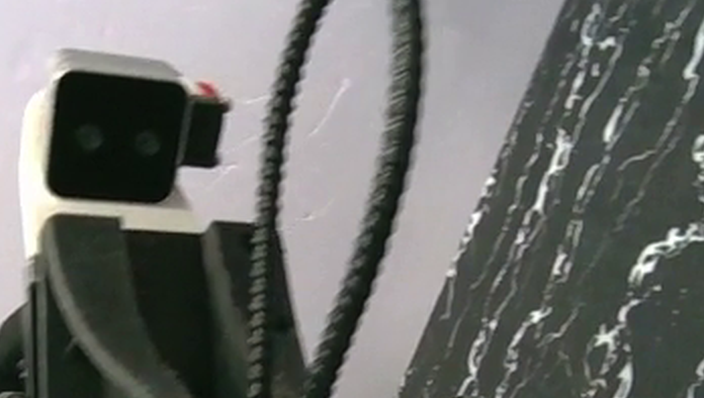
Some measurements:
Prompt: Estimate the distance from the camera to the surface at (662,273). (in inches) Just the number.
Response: 20.4

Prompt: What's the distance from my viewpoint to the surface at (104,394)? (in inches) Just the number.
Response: 8.7

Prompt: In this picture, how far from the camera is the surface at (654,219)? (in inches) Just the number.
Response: 21.5

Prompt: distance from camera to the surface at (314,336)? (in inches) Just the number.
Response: 31.2

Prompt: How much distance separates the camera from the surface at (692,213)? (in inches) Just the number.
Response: 20.3

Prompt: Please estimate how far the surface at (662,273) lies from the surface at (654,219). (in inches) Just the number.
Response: 1.6

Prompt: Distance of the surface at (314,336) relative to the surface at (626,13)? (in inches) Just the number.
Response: 14.4

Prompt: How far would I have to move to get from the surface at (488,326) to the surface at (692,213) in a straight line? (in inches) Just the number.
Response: 8.1

